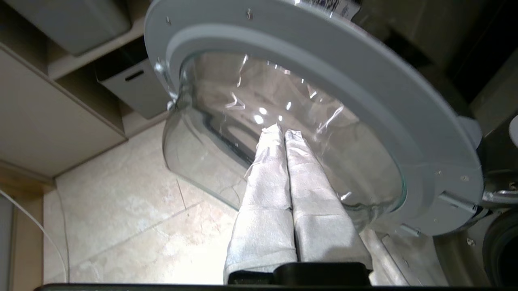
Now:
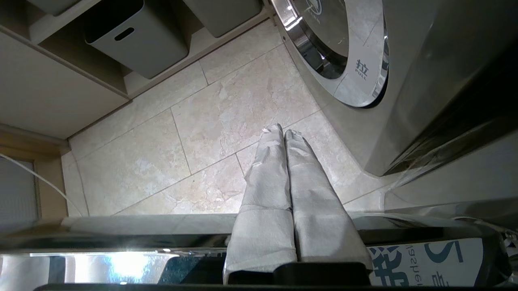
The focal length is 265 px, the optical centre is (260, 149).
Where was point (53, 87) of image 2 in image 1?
[55, 121]
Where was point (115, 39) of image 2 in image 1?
[126, 79]
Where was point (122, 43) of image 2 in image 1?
[130, 84]
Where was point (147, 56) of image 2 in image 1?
[150, 98]
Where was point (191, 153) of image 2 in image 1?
[186, 188]
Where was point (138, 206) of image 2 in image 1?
[127, 244]
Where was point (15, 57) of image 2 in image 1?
[29, 90]
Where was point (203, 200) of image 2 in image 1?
[197, 234]
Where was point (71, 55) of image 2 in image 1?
[80, 92]
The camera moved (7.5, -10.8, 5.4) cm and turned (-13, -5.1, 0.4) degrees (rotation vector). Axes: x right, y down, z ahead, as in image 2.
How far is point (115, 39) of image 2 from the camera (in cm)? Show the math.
Match in image 1: (126, 79)
Lens distortion: small
Corrected for the turn = (126, 79) rotated by (13, 5.1, -0.4) degrees = (143, 15)
Disparity in x = 143 - 115 = 28 px
Pixels from centre = 143 - 260 = -117 px
Depth = (focal length · move right - pixels from centre · move ahead) / disparity = (265 · 7.5 - (-117) · 5.4) / 28 = (1987.5 - (-631.8)) / 28 = 2619.3 / 28 = 93.5 cm
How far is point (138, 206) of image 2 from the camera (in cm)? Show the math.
Match in image 1: (127, 244)
Lens distortion: small
Corrected for the turn = (127, 244) rotated by (13, 5.1, -0.4) degrees = (162, 179)
Disparity in y = 179 - 206 = -27 px
Pixels from centre = 179 - 149 = 30 px
Depth = (focal length · move down - pixels from centre · move ahead) / disparity = (265 · (-10.8) - 30 · 5.4) / (-27) = (-2862 - 162) / (-27) = -3024 / (-27) = 112.0 cm
